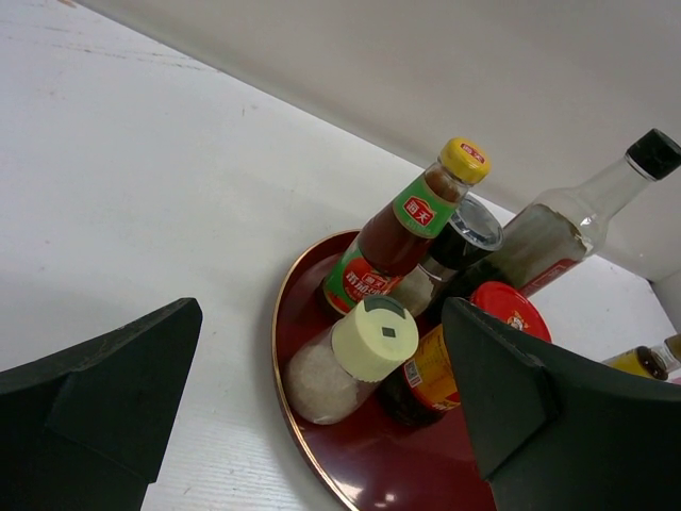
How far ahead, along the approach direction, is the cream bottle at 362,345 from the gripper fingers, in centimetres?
3.6 cm.
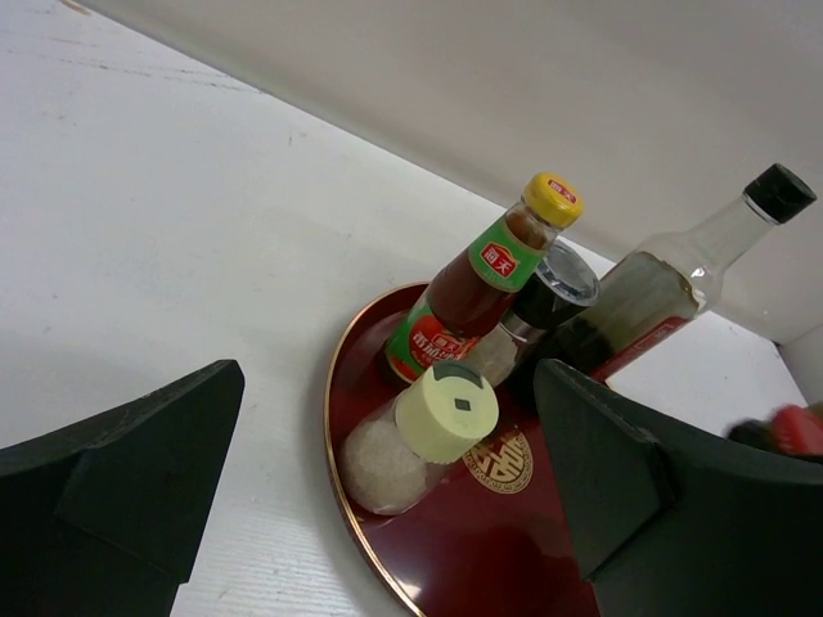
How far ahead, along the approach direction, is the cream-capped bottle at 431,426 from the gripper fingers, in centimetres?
3.5 cm.
